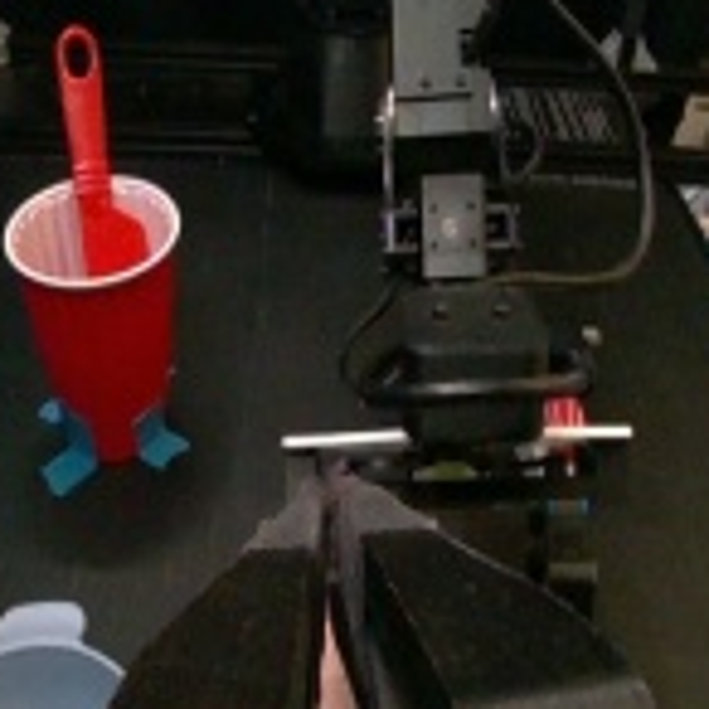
the spot at pixel x=570, y=167 depth estimate: 0.768 meters
the spot at pixel x=672, y=172 depth: 0.788 meters
nearer the camera, the spot at pixel x=172, y=439 or the spot at pixel x=12, y=167: the spot at pixel x=172, y=439
the spot at pixel x=590, y=254 depth from viewpoint: 0.674 meters
